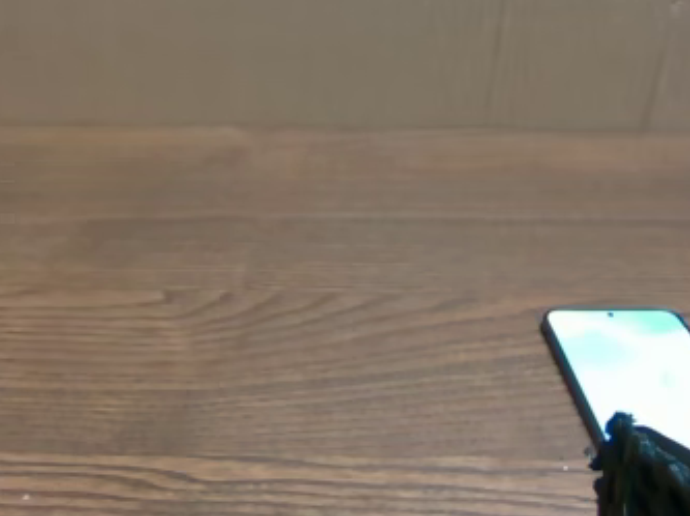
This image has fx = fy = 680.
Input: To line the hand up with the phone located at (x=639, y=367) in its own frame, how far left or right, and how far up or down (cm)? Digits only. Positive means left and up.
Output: -17.6, -14.4
